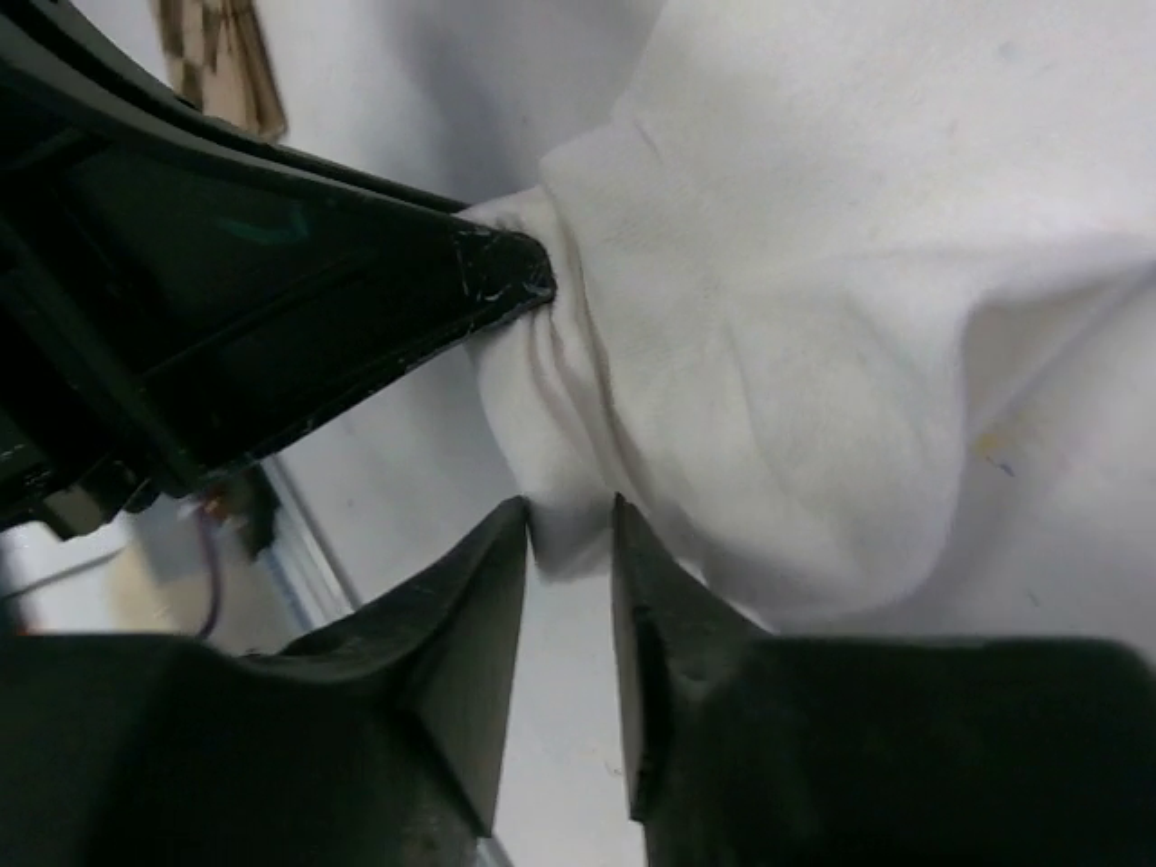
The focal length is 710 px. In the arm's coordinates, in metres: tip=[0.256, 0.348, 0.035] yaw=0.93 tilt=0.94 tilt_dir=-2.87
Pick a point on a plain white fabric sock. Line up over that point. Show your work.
Plain white fabric sock: at (844, 215)
Spot straight below the gripper: (567, 517)
Error right in the image ≈ 0.044 m
Error up in the image ≈ 0.061 m
Image right, in the arm's axes = (cos(yaw), sin(yaw)) = (cos(0.93), sin(0.93)) = (0.598, 0.802)
Image up, in the arm's axes = (-sin(yaw), cos(yaw)) = (-0.802, 0.598)
Move = error right * image right + error up * image up = 0.044 * (0.598, 0.802) + 0.061 * (-0.802, 0.598) = (-0.023, 0.072) m
Goal = tip + move = (0.256, 0.348) + (-0.023, 0.072) = (0.233, 0.420) m
Distance to move = sqrt((-0.023)^2 + 0.072^2) = 0.076 m
Lined up already (within 0.02 m)? 0.076 >= 0.02, so no
